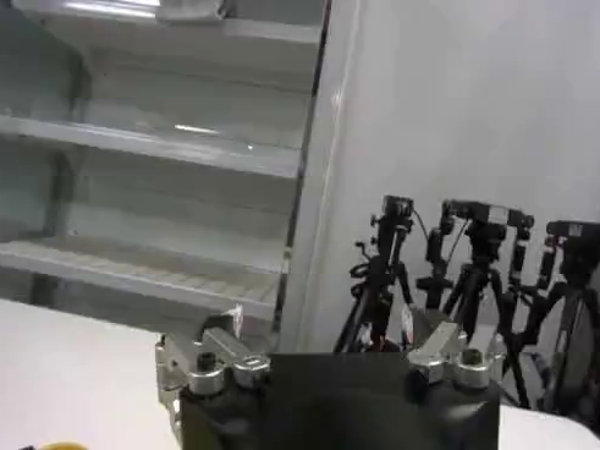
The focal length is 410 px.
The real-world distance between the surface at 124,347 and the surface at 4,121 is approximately 981 mm.
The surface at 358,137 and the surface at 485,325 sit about 789 mm from each other.
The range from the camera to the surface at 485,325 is 1208 mm.
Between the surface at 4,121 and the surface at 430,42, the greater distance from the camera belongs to the surface at 430,42.
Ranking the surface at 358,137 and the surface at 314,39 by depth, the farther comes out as the surface at 358,137.
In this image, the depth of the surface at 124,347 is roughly 525 mm.
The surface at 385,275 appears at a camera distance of 1012 mm.
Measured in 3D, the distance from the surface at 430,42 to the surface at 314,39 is 664 mm.
